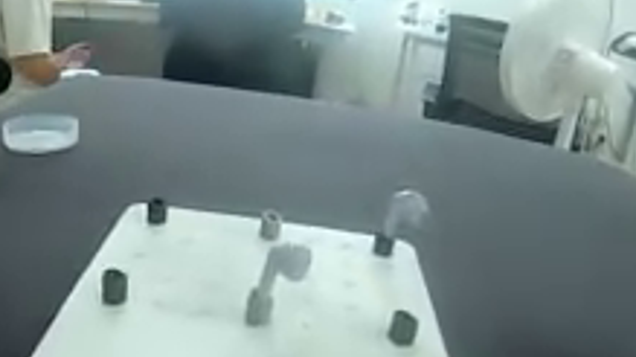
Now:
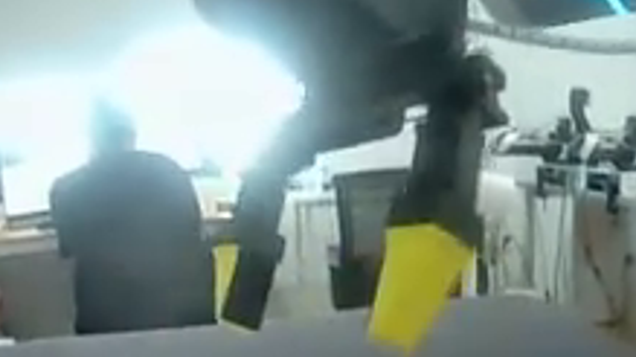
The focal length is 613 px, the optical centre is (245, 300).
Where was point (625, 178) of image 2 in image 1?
out of view
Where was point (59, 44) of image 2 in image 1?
out of view
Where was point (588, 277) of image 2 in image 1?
out of view
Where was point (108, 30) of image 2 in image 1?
out of view
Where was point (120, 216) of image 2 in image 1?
out of view
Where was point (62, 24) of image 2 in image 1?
out of view
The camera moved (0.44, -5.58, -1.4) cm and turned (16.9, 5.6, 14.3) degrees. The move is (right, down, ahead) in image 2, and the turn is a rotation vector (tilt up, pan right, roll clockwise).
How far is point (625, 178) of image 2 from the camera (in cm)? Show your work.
In image 1: out of view, so can't triangulate
Estimated depth ~ 180.0 cm
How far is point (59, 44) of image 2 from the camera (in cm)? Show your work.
In image 1: out of view, so can't triangulate
Estimated depth ~ 252.4 cm
